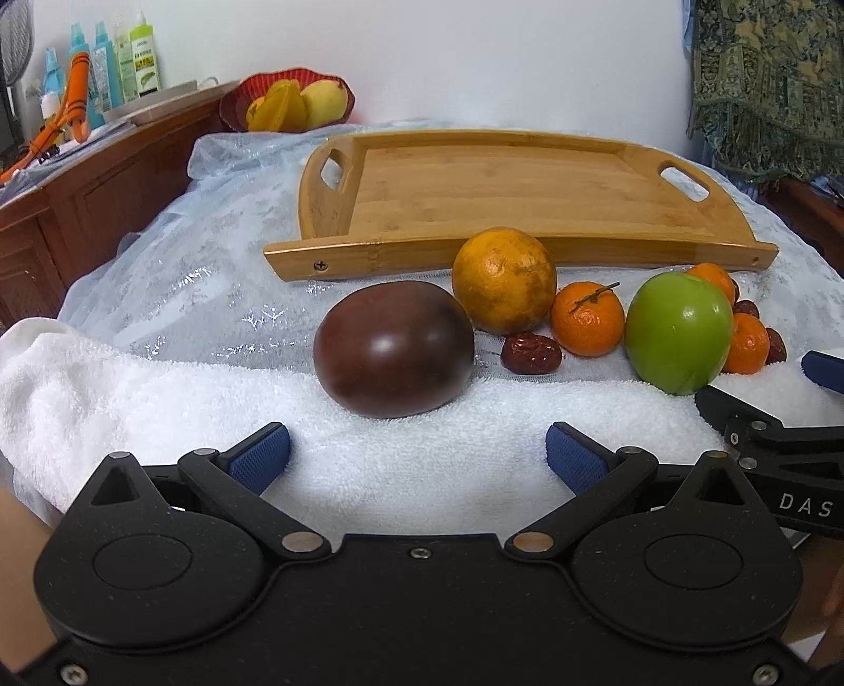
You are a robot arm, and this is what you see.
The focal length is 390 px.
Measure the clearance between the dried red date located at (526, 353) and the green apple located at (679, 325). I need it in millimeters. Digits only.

33

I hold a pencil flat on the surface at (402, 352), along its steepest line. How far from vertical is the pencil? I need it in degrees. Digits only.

49

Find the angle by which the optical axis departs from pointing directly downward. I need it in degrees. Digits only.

44

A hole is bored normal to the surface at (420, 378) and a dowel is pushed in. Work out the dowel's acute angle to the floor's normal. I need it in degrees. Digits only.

64

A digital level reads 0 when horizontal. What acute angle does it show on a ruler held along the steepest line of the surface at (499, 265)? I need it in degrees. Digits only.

37

